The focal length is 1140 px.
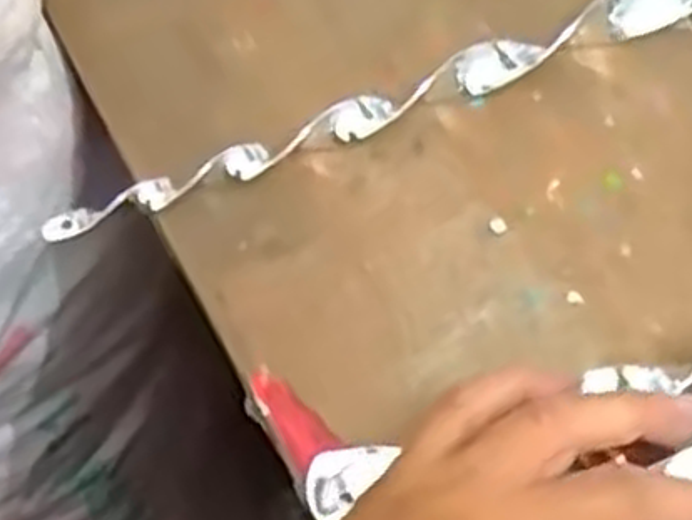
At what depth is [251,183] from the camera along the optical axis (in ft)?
1.40

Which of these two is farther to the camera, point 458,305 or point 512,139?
point 512,139

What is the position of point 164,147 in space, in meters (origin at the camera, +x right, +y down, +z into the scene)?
(-0.080, -0.049, 0.494)

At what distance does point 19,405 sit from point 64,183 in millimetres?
140

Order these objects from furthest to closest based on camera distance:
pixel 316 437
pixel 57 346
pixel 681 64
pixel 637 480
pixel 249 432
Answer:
1. pixel 249 432
2. pixel 57 346
3. pixel 681 64
4. pixel 316 437
5. pixel 637 480

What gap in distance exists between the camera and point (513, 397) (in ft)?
1.11

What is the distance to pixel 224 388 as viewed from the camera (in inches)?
27.04

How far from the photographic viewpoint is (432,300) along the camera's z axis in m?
0.40

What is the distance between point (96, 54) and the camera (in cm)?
47.6

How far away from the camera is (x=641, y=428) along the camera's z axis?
1.090 feet

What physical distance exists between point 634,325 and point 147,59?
0.23 metres

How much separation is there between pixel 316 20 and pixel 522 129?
0.10 meters

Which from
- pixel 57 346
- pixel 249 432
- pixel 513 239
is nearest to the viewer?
pixel 513 239

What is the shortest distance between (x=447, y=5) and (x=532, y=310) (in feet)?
0.52

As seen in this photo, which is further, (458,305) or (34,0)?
(34,0)

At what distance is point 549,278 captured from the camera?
40.8cm

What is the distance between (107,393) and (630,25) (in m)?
0.34

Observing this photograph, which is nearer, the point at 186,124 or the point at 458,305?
the point at 458,305

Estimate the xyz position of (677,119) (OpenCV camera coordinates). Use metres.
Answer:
(0.127, -0.054, 0.444)

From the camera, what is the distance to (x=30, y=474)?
616 mm

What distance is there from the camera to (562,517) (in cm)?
30.9

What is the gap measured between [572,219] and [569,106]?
55 millimetres

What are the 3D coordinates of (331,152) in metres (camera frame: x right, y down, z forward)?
(-0.005, -0.041, 0.432)
